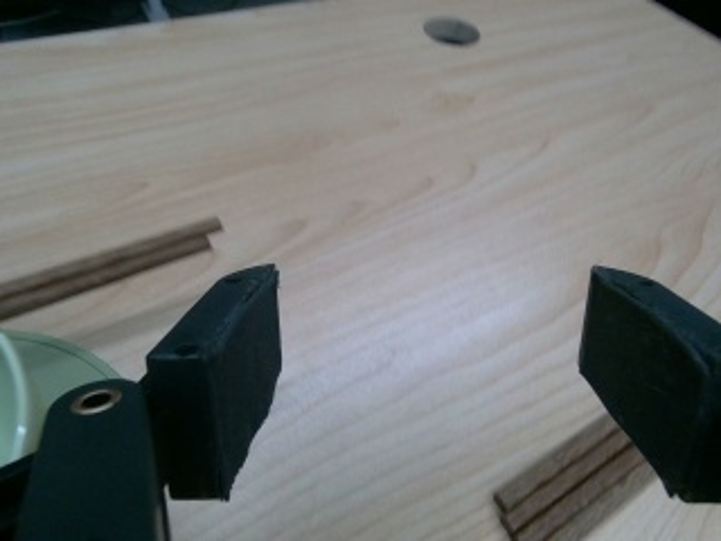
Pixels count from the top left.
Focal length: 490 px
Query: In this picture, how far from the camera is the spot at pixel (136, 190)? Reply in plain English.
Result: The spot at pixel (136, 190) lies at roughly 27.3 centimetres from the camera.
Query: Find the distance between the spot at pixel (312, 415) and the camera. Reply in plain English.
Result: The camera is separated from the spot at pixel (312, 415) by 20.2 centimetres.
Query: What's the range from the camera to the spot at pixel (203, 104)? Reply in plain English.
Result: The z-distance from the camera to the spot at pixel (203, 104) is 32.4 centimetres.
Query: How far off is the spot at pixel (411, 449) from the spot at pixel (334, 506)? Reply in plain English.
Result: A straight line from the spot at pixel (334, 506) to the spot at pixel (411, 449) would be 3.7 centimetres long.
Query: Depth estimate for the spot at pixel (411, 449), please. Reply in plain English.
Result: Relative to the camera, the spot at pixel (411, 449) sits at a depth of 19.6 centimetres.
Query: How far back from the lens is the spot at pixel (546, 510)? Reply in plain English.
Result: The spot at pixel (546, 510) appears at a camera distance of 18.2 centimetres.
